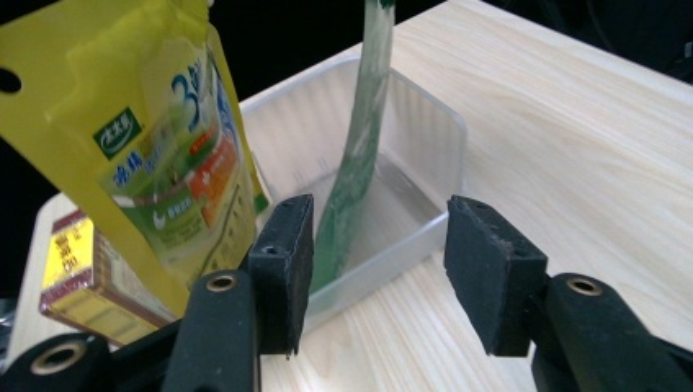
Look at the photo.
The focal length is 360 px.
| the bin at <424, 175> camera range | 0.284 m |
| the spot at pixel <453, 129> camera range | 0.209 m |
| the spot at pixel <210, 44> camera range | 0.196 m |
